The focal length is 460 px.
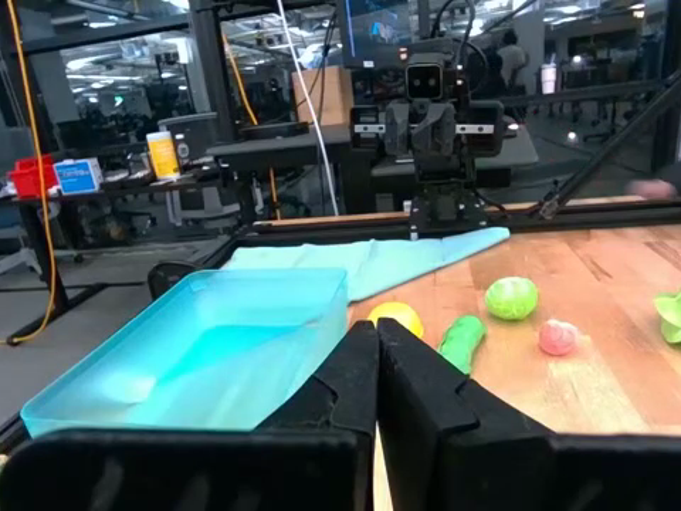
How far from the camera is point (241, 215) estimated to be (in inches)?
87.67

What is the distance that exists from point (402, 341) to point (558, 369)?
1.181 ft

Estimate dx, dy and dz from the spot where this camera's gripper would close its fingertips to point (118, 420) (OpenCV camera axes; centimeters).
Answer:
(-20.0, 12.2, 27.9)

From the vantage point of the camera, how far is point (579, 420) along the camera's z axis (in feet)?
1.096

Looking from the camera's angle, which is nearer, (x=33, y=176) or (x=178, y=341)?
(x=178, y=341)

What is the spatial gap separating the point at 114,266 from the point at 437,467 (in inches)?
151.34

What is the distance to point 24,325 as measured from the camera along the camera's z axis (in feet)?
8.605

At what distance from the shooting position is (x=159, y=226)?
3689 millimetres

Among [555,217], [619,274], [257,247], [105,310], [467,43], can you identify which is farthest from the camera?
[105,310]

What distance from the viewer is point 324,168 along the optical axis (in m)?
1.086

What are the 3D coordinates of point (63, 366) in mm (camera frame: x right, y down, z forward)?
(-1319, 529, 2139)

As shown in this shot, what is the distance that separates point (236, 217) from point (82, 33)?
1940 mm

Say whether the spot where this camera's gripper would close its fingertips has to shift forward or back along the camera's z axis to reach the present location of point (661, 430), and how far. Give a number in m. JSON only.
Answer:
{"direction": "forward", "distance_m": 0.208}

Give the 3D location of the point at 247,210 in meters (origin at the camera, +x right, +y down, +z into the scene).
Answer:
(-0.445, -0.213, 2.194)

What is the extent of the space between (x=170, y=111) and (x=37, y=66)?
1.098 m

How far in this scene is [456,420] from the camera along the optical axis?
0.061m

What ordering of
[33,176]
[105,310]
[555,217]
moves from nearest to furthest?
1. [555,217]
2. [33,176]
3. [105,310]

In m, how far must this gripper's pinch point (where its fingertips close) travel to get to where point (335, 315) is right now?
0.334

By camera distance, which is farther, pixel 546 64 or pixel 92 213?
pixel 92 213

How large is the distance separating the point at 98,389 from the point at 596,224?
0.701m

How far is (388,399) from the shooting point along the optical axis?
84 mm

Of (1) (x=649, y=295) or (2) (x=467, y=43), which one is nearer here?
(1) (x=649, y=295)

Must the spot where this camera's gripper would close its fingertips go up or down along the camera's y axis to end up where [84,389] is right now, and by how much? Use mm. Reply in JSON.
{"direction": "down", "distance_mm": 90}

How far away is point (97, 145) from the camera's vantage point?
3610 millimetres

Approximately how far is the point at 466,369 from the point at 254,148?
891 mm

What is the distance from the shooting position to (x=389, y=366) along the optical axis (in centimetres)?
8.3

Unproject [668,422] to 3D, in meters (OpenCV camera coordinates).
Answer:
(0.232, 0.118, 0.323)
